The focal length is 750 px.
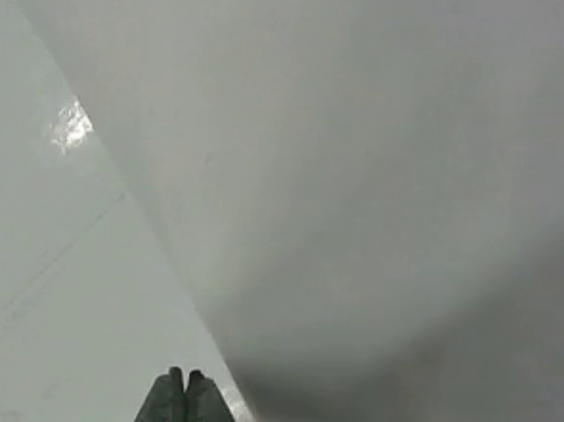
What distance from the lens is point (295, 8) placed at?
163 mm

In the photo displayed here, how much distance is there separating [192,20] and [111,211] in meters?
0.050

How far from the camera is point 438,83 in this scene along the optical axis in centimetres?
15.9

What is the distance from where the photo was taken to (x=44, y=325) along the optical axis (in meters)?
0.198

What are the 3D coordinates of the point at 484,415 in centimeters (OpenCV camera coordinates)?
(4.6, 4.6, 17.1)

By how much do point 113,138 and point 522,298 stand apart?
3.93 inches

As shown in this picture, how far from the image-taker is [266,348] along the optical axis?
0.182m

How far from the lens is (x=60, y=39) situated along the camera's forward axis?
0.179m

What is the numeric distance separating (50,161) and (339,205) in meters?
0.074

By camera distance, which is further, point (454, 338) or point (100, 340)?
point (100, 340)

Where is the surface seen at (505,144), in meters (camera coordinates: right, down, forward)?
(0.044, -0.013, 0.158)

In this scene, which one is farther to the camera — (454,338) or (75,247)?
(75,247)

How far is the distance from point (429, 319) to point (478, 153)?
0.123ft

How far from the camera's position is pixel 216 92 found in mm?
171

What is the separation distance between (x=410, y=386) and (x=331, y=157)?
0.056 meters

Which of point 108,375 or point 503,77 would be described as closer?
point 503,77

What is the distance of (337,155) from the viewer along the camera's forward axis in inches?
6.58

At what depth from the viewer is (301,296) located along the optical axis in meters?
0.176

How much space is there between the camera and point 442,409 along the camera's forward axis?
0.569 ft

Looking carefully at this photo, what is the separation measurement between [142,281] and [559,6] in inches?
4.30

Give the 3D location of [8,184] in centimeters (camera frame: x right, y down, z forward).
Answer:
(-7.2, -0.7, 19.1)
